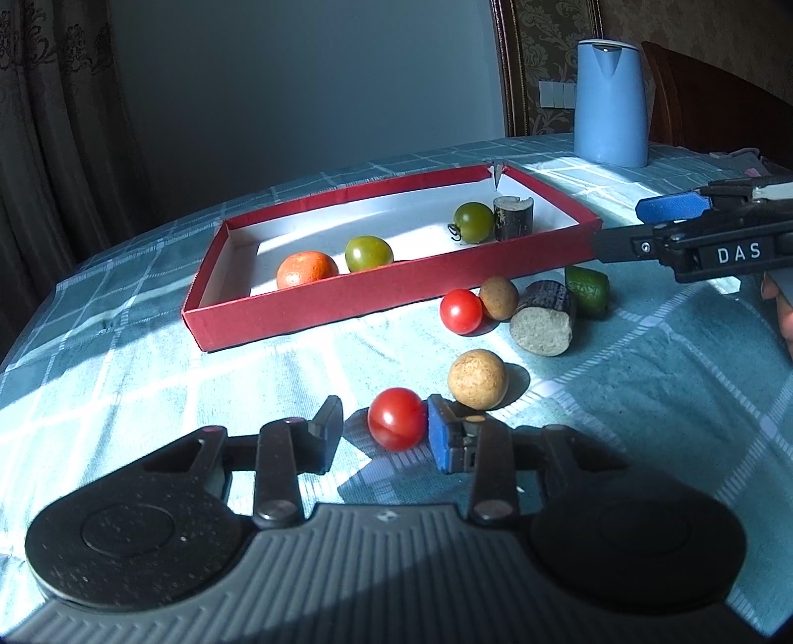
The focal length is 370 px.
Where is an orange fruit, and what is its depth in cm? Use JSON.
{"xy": [306, 267], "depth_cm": 24.1}
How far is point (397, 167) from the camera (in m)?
0.587
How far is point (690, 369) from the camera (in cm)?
14.9
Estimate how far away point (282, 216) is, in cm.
37.5
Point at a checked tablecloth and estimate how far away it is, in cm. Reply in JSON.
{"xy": [124, 357], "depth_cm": 24.1}
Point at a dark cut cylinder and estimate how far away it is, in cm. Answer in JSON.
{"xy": [542, 325], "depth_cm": 17.7}
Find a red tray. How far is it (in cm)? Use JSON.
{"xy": [346, 307], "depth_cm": 23.6}
